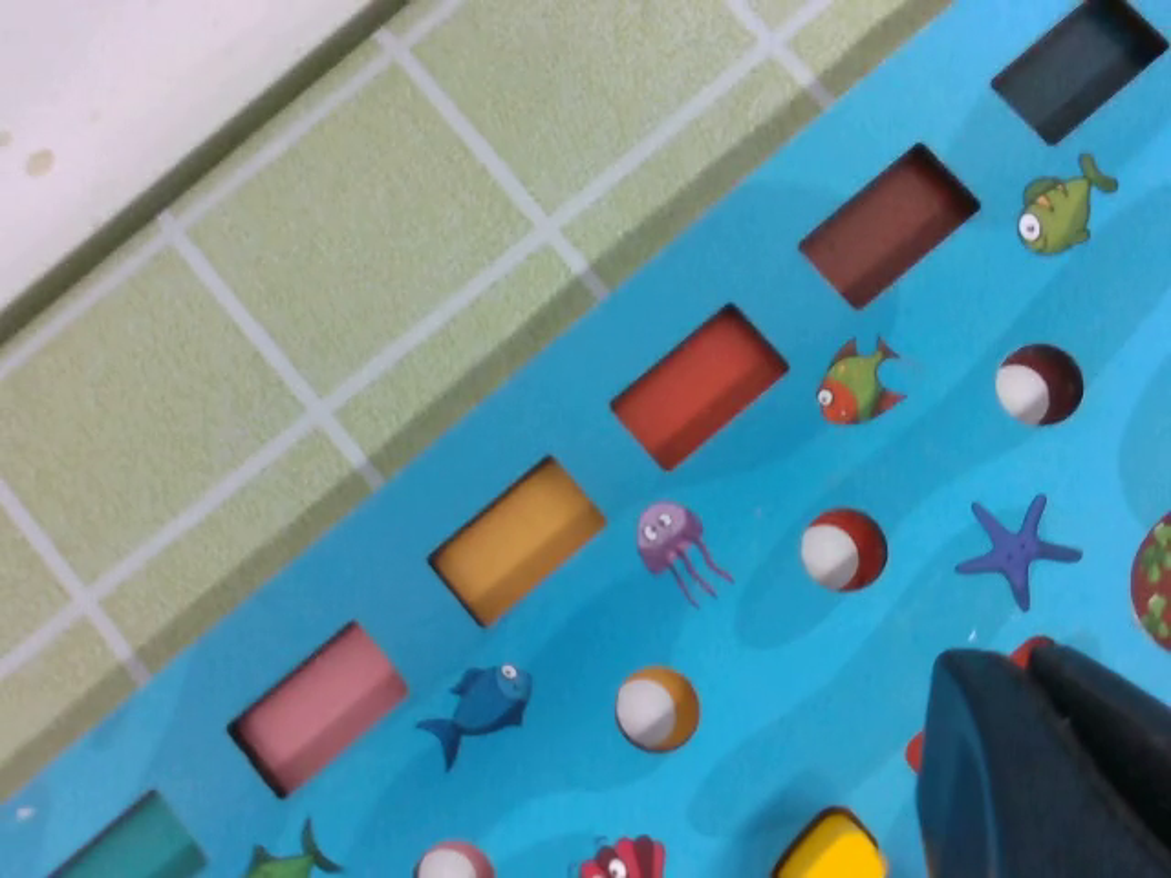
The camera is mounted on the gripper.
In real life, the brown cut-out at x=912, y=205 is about 1.0 inches long.
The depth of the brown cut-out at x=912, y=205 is 6.8 inches.
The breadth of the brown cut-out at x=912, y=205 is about 0.6 inches.
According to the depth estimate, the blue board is 6.3 inches from the camera.
